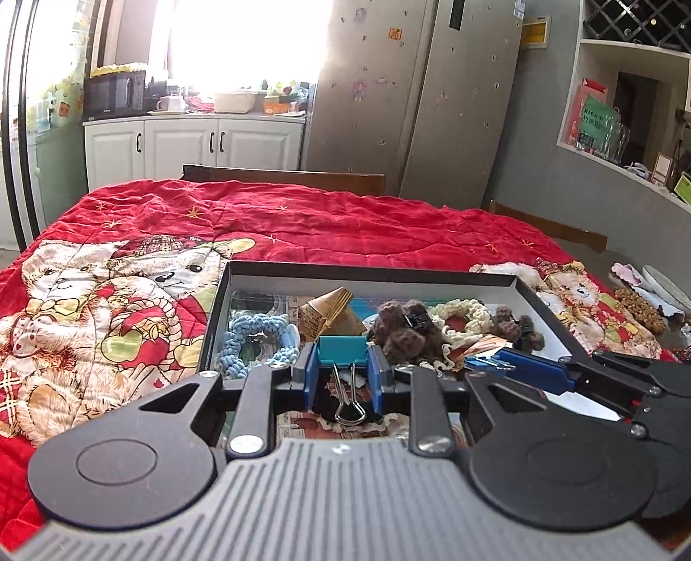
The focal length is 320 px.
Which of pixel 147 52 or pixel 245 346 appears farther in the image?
pixel 147 52

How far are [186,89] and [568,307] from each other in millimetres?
2068

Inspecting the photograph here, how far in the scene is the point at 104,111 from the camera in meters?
1.299

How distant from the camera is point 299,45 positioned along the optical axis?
1671 mm

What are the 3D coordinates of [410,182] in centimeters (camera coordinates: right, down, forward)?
(31.1, -42.3, 141.4)

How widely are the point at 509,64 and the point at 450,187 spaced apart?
2.365 feet

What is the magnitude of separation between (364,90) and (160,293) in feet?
4.008

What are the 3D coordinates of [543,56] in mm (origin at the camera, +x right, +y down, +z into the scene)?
(951, -1031, 1033)

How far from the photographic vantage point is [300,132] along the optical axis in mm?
1561

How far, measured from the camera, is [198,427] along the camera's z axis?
6.8cm

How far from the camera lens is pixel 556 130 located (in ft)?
3.449

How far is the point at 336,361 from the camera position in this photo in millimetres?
146

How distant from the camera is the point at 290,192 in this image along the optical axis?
524mm

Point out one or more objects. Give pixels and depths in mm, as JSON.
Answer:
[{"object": "teal binder clip", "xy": [341, 349], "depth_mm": 151}, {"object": "blue knitted scrunchie", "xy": [255, 334], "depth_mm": 224}, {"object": "box", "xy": [371, 278], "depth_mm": 302}]

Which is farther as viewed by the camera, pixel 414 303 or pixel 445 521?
pixel 414 303

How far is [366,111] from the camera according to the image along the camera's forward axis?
1226 millimetres

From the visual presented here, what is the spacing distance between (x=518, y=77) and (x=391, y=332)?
1.677m

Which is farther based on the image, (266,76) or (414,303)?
(266,76)
